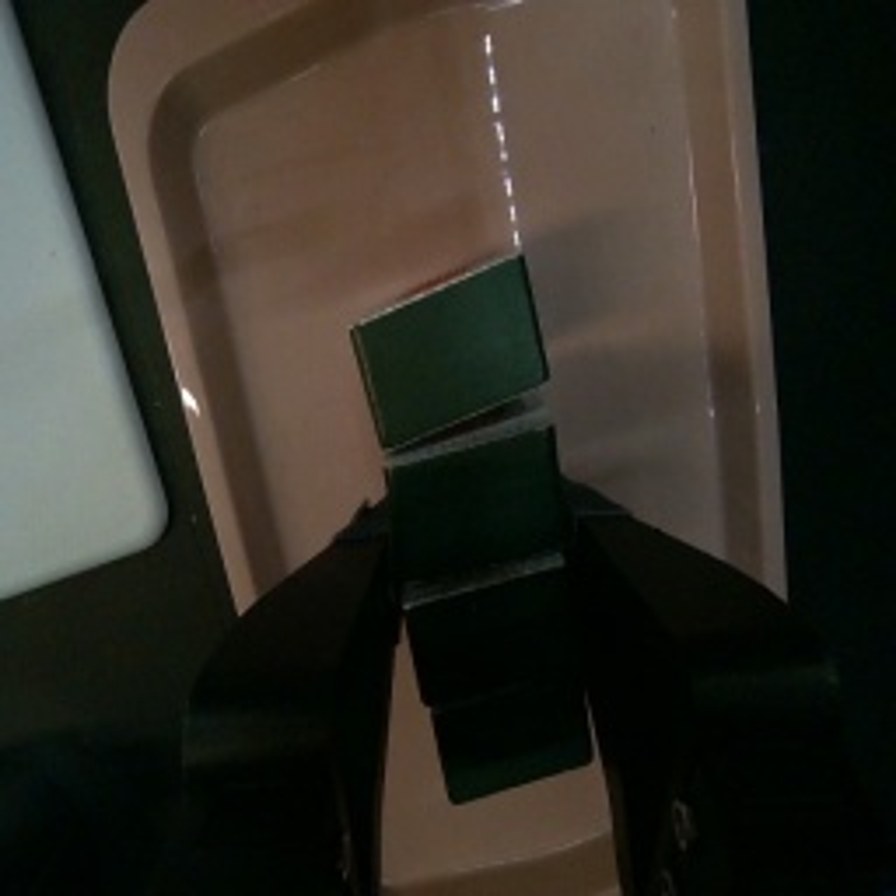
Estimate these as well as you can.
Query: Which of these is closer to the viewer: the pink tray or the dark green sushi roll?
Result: The dark green sushi roll is closer to the camera.
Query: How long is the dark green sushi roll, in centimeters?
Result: Probably 3.4 centimeters.
